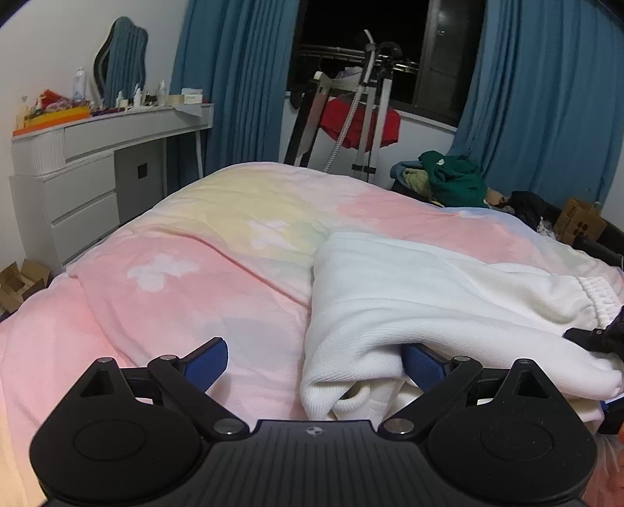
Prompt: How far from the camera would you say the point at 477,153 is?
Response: 56.0 in

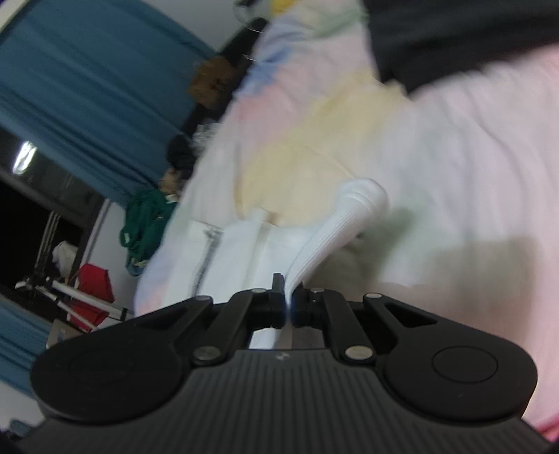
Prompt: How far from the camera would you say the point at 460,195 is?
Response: 7.3 in

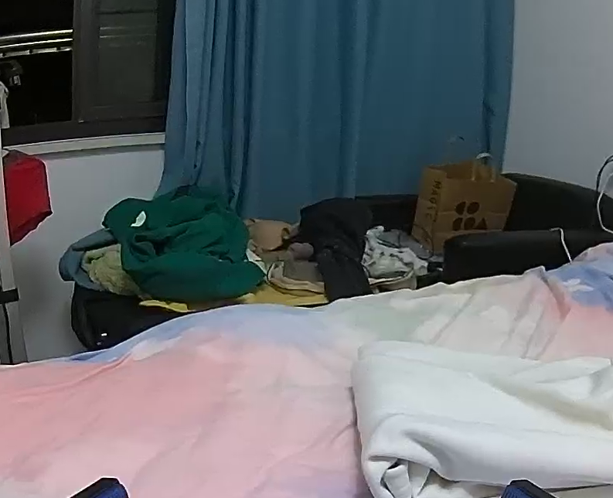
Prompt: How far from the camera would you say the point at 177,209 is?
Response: 64.4 in

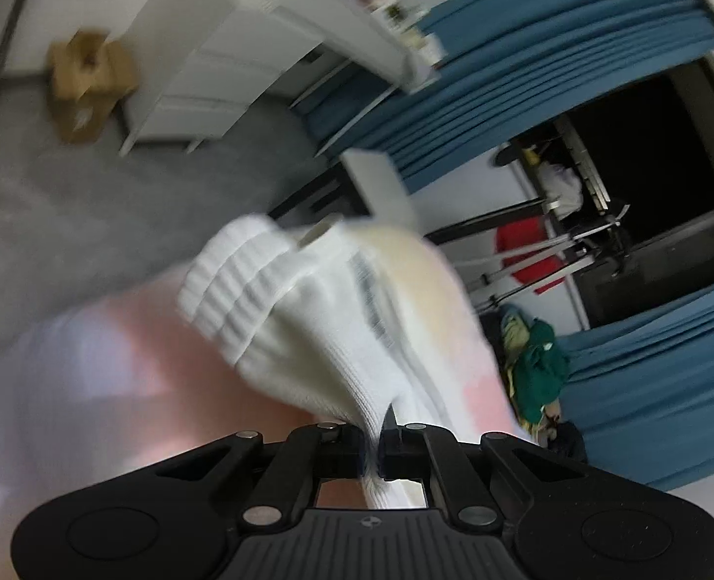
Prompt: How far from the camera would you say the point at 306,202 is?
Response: 68.3 in

